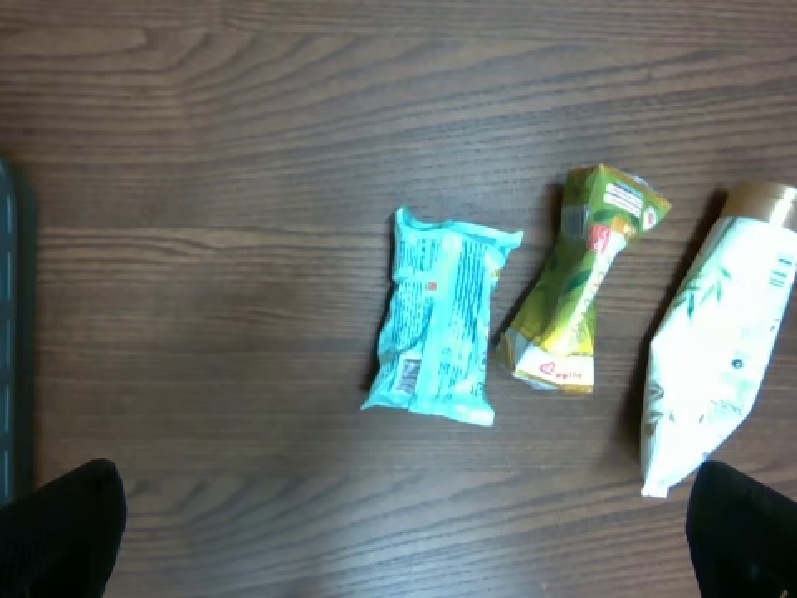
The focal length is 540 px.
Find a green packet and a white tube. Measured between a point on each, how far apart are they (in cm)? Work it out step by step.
Green packet: pixel (615, 206), depth ~ 29.6 cm
White tube: pixel (718, 331), depth ~ 33.2 cm
Difference across the image ~ 10.6 cm
Depth difference = 33.2 - 29.6 = 3.6 cm
Straight-line distance = sqrt(difference across the image**2 + depth difference**2) = sqrt(10.6**2 + 3.6**2) = 11.2 cm
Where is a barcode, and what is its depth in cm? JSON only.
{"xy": [412, 364], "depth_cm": 33.0}
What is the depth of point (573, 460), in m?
0.368
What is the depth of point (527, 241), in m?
0.358
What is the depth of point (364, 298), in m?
0.352
